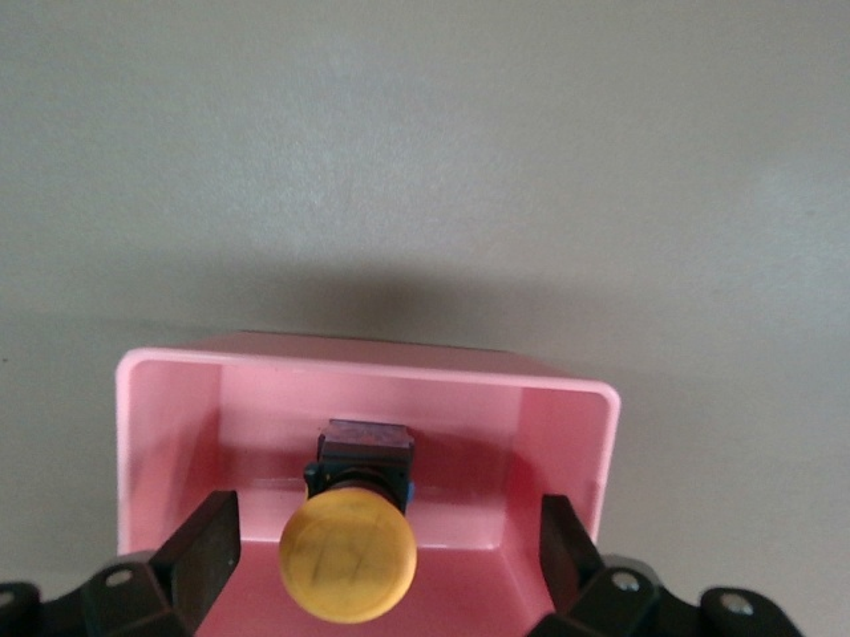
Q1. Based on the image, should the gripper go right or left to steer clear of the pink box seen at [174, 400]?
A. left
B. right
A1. B. right

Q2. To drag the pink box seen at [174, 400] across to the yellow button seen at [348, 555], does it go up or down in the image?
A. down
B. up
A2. A. down

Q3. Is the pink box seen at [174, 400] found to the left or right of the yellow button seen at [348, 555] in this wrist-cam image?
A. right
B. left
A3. B. left

